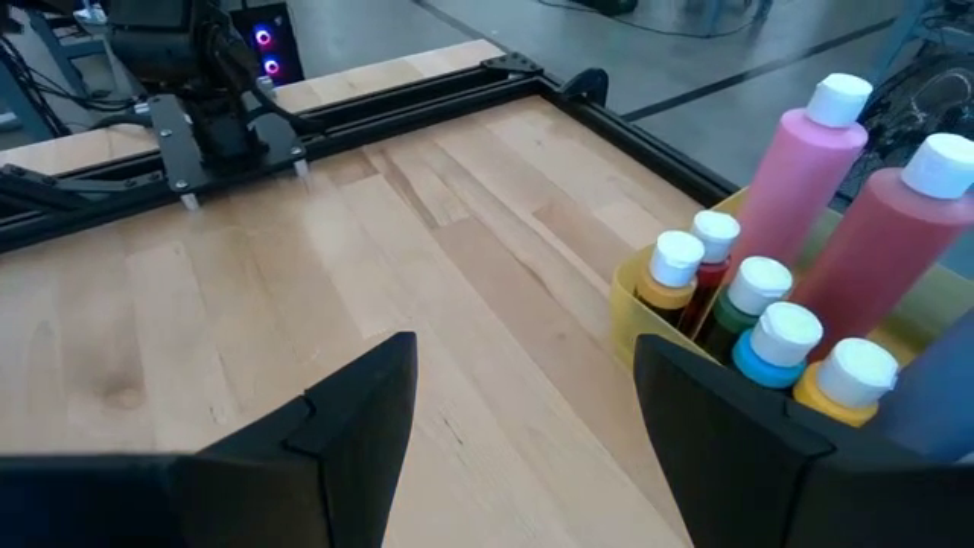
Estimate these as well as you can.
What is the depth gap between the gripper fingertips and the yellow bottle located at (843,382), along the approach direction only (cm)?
Approx. 10.3cm.
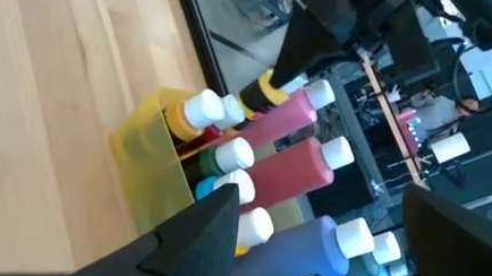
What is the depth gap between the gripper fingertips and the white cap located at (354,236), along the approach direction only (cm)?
Approx. 14.7cm.
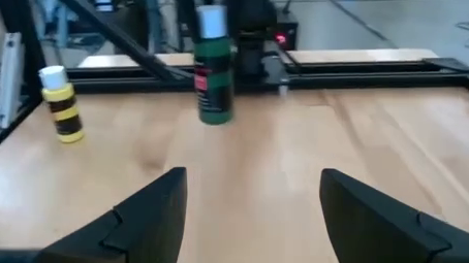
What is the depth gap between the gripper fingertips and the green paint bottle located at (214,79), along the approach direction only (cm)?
Approx. 17.9cm.
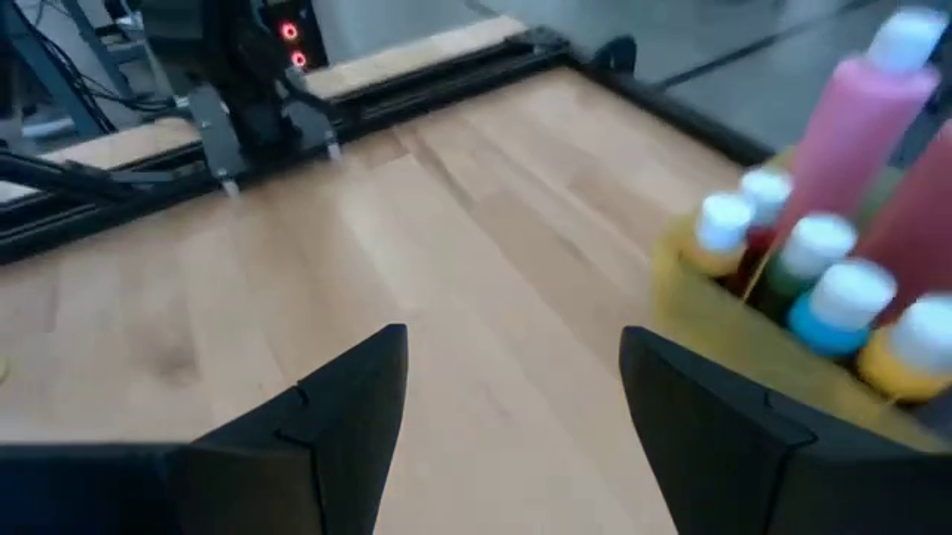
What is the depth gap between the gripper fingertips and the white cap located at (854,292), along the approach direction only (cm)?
Approx. 10.8cm.
